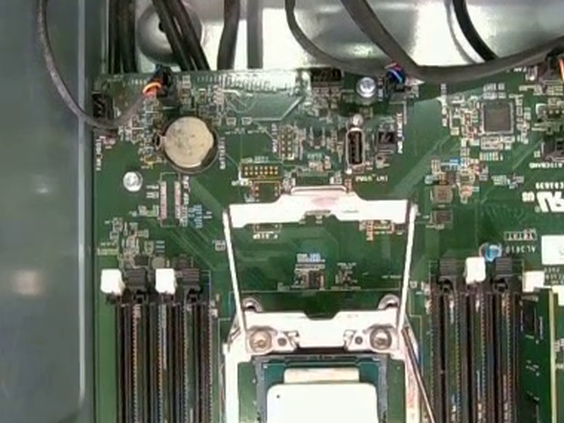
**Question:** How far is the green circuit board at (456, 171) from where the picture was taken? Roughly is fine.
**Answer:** Looking through the camera, the green circuit board at (456, 171) is about 9 in away.

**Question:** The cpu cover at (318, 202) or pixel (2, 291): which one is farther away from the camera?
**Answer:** Of the cpu cover at (318, 202) and pixel (2, 291), the camera is farther from the cpu cover at (318, 202).

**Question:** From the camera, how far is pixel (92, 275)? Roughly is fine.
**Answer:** In camera coordinates, pixel (92, 275) has a depth of 9 in.

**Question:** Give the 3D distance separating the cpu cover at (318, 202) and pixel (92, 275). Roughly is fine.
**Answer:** A string stretched from the cpu cover at (318, 202) to pixel (92, 275) would measure 4 in.

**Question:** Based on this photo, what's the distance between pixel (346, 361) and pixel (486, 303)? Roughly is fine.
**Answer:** The straight-line distance between pixel (346, 361) and pixel (486, 303) is 2 in.

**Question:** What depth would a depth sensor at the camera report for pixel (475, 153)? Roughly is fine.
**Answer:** The z-distance from the camera to pixel (475, 153) is 9 in.

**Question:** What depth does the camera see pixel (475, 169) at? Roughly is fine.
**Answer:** From the lens, pixel (475, 169) is about 9 in away.

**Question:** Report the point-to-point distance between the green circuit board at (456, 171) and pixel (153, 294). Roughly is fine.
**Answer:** Measured point to point, the green circuit board at (456, 171) and pixel (153, 294) are 5 in apart.

